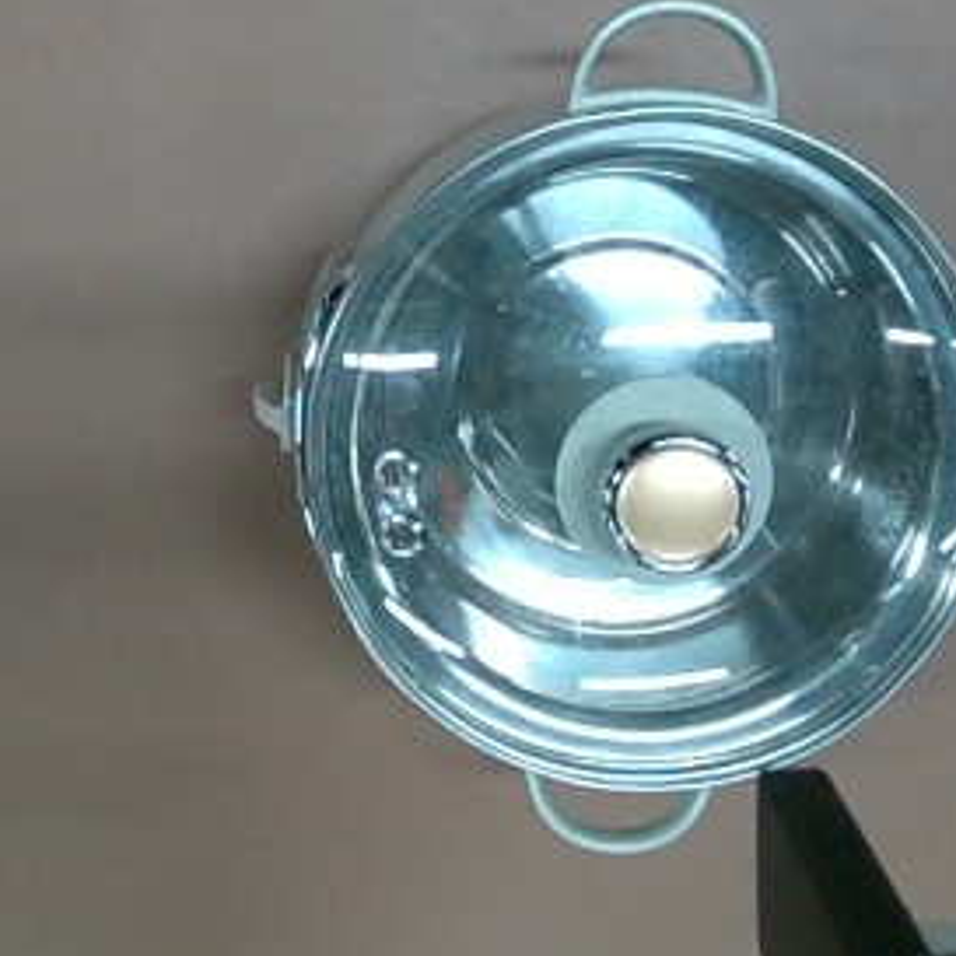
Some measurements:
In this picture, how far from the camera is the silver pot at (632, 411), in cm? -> about 43.2 cm
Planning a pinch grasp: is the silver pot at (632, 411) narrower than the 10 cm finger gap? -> nope
